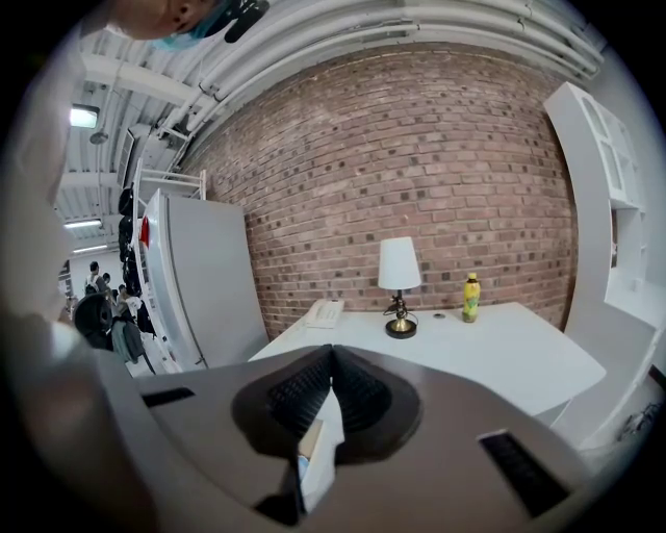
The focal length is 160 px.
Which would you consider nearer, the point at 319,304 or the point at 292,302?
the point at 319,304

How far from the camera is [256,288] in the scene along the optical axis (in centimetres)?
110.6

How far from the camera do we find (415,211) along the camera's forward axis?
690 mm

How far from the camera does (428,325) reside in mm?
604

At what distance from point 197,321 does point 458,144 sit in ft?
5.195

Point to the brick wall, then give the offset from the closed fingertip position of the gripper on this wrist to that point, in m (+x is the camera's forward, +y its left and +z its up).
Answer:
[416, 176], offset (0.550, -0.402, 0.491)

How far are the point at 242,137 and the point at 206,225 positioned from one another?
855 mm

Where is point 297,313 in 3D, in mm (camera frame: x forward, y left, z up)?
(1016, 261, -322)

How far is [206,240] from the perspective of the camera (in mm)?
694

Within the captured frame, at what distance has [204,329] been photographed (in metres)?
0.635

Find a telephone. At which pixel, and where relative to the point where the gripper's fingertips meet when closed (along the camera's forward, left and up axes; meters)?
(325,311), offset (0.697, 0.049, -0.187)

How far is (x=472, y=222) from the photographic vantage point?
60.5 centimetres

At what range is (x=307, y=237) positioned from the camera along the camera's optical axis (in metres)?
0.895

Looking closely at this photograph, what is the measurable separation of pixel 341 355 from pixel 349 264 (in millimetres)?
754

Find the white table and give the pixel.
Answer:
(501, 354)

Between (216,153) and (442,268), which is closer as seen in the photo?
(442,268)

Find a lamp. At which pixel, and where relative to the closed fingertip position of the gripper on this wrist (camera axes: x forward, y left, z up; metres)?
(401, 278), offset (0.401, -0.228, 0.011)

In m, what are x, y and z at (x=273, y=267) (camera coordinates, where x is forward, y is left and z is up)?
(1.014, 0.421, -0.007)

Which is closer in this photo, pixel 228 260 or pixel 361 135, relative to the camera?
pixel 361 135

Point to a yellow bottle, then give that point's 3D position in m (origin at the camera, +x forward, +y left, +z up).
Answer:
[471,298], at (0.507, -0.545, -0.129)

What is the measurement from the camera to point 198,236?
0.648 m

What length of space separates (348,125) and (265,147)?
0.586 meters
